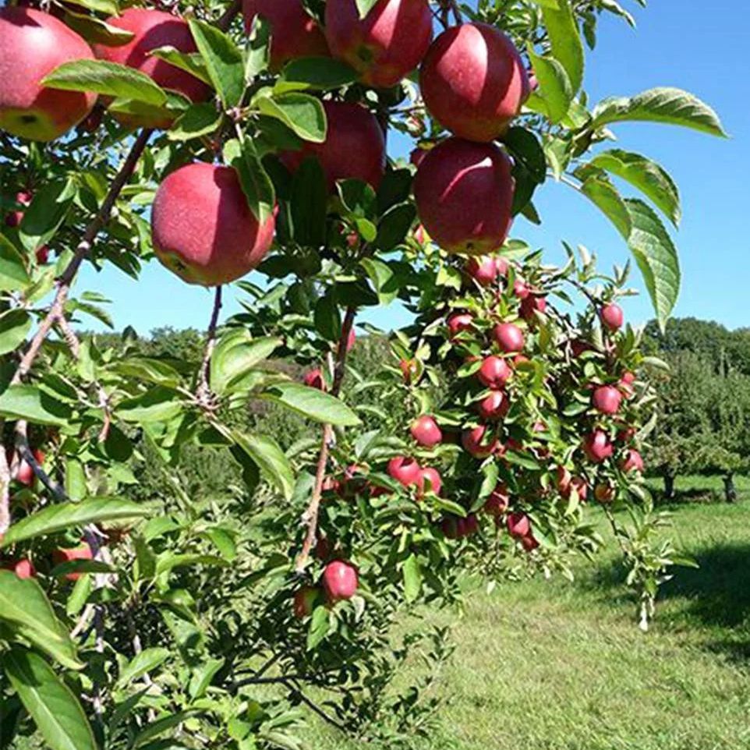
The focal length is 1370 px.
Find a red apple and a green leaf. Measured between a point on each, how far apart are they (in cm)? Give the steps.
Red apple: at (207, 226), depth ≈ 84.9 cm
Green leaf: at (659, 110), depth ≈ 87.2 cm
Difference in the image plane ≈ 29.4 cm
Depth difference = 87.2 - 84.9 = 2.3 cm
Total distance = √(difference in the image plane² + depth difference²) = √(29.4² + 2.3²) = 29.5 cm
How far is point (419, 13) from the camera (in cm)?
86.0
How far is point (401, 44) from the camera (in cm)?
85.5
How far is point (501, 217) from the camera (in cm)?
90.8
